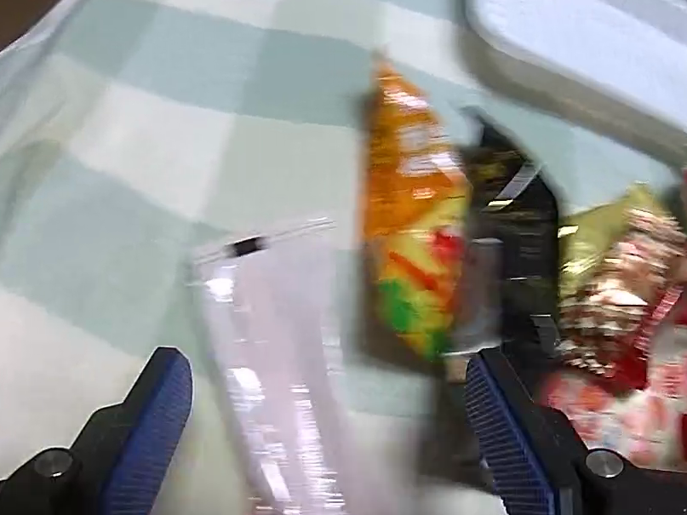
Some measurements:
Considering only the image's vertical axis, the way the orange packet lies from the empty white tray seen at column 589, row 36 is down.
Carrying the empty white tray seen at column 589, row 36 to the orange packet means a horizontal move to the left in the frame.
Pushing the empty white tray seen at column 589, row 36 to the orange packet moves it, in depth from the camera, closer
